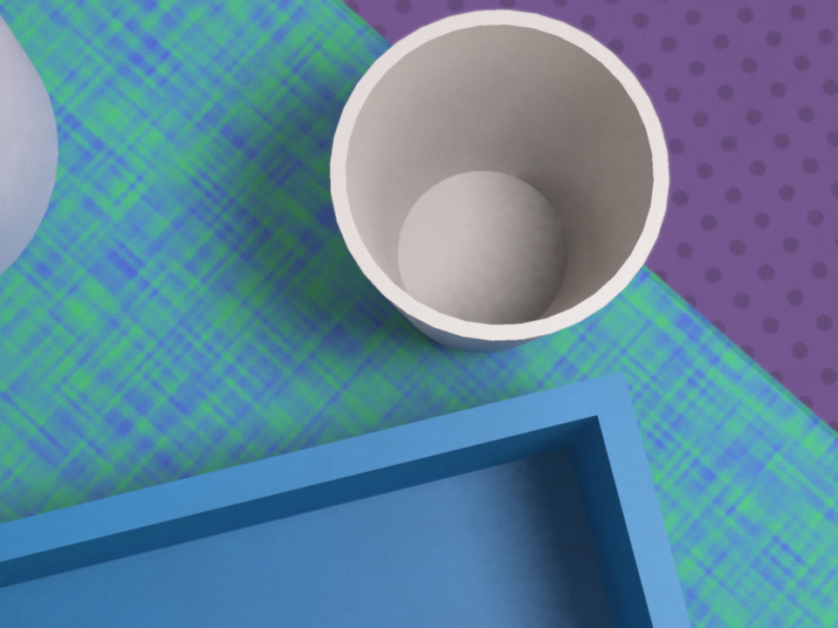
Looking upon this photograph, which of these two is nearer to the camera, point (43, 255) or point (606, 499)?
point (606, 499)

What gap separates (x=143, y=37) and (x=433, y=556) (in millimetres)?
144

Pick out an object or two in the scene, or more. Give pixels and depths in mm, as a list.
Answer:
- cup (498,177): 471 mm

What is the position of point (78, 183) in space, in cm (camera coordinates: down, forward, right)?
(-3.1, 47.4, -8.2)

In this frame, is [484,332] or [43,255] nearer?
[484,332]

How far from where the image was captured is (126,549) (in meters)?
0.433

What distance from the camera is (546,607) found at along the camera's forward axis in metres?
0.456

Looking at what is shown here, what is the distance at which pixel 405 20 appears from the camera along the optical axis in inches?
49.84

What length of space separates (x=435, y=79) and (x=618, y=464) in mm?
89

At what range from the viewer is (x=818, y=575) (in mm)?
461

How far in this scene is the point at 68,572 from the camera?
17.97 inches

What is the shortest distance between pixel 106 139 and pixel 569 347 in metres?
0.122

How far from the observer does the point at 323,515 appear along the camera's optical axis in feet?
1.506

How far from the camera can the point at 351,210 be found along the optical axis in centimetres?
38.6

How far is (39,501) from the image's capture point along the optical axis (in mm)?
462

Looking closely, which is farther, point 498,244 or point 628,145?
point 498,244

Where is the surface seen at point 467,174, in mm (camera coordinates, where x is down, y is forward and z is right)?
(-33, 471, 12)

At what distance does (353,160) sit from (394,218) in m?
0.064
